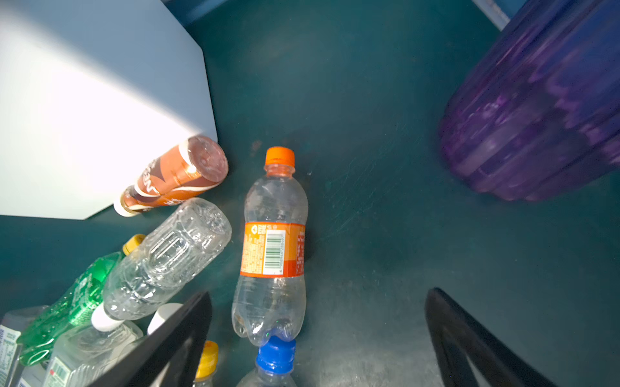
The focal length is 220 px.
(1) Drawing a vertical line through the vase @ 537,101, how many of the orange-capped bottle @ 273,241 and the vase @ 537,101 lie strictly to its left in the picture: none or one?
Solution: one
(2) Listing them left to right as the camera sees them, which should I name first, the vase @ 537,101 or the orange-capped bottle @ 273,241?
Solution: the orange-capped bottle
